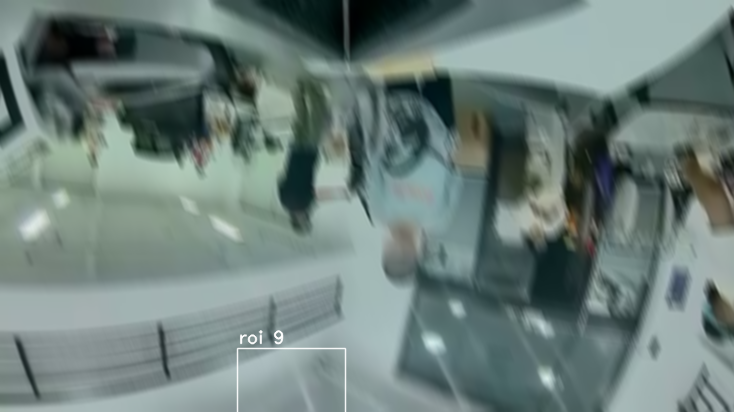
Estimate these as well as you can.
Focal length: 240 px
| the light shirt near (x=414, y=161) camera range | 115 cm |
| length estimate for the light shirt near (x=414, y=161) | 62 cm |
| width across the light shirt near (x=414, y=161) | 41 cm |
